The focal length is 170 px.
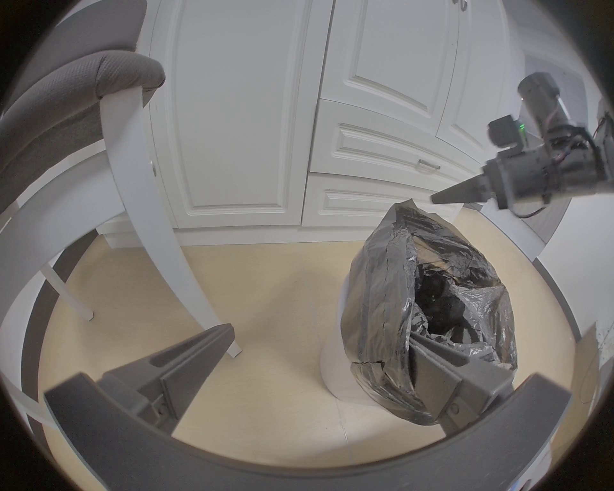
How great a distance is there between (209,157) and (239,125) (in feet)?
0.351

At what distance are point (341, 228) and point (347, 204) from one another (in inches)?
4.01

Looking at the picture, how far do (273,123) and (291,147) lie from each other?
0.242ft

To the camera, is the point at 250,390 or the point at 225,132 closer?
the point at 250,390

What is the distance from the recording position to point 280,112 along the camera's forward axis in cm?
30.8

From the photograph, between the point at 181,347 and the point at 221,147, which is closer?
the point at 181,347

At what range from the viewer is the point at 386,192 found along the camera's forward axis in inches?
19.79

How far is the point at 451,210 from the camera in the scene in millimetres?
618

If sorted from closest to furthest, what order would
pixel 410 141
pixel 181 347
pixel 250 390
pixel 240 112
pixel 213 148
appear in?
1. pixel 181 347
2. pixel 250 390
3. pixel 240 112
4. pixel 213 148
5. pixel 410 141

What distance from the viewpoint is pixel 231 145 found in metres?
0.337

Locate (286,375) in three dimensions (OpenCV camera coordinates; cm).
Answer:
(-3.9, 26.5, 28.6)

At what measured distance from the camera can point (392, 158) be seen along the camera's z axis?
1.364 feet

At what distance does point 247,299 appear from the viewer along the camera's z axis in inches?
16.14

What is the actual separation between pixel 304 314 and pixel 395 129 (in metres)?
0.548

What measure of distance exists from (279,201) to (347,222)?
0.248 m

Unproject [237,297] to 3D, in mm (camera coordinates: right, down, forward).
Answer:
(-179, 136, 409)

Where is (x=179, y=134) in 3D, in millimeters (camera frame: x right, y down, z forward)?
(-296, -262, 284)

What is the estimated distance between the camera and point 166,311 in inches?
13.18

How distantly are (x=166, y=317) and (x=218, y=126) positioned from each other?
0.481m

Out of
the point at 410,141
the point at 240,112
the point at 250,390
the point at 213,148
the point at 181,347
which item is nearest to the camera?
the point at 181,347

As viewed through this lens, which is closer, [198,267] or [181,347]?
[181,347]

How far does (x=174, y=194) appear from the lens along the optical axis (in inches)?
14.80

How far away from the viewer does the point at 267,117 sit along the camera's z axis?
0.310 metres
